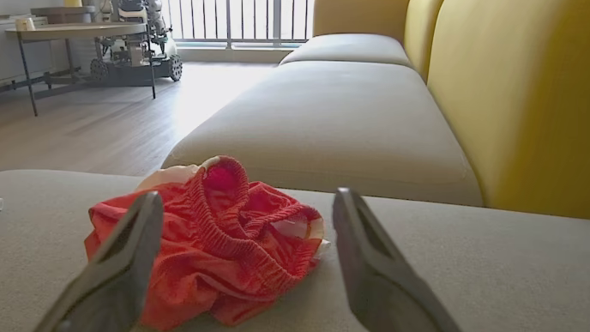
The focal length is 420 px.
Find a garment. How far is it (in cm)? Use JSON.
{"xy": [242, 241], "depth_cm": 29.3}
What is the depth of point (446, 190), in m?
0.68
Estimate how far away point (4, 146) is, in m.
1.95
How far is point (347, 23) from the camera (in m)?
2.87
